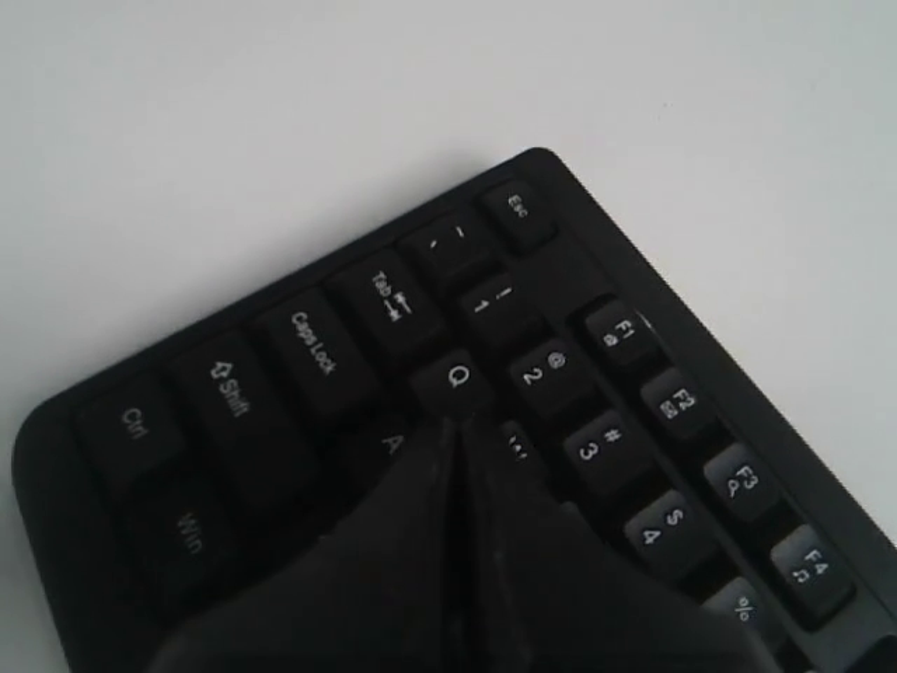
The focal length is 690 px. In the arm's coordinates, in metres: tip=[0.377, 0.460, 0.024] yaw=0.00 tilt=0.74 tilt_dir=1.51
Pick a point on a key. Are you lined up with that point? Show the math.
Key: pixel (387, 446)
Where the gripper would land if lowered straight down: (442, 517)
Gap right in the image ≈ -0.012 m
Gap up in the image ≈ 0.012 m
Image right, in the arm's axes = (cos(yaw), sin(yaw)) = (cos(0.00), sin(0.00)) = (1.000, 0.000)
Image up, in the arm's axes = (-sin(yaw), cos(yaw)) = (0.000, 1.000)
Move = gap right × image right + gap up × image up = -0.012 × (1.000, 0.000) + 0.012 × (0.000, 1.000) = (-0.012, 0.012) m
Target = tip + move = (0.377, 0.460) + (-0.012, 0.012) = (0.365, 0.472) m
Distance to move = √((-0.012)² + 0.012²) = 0.017 m
Lined up (within 0.02 m)? 0.017 < 0.02, so yes
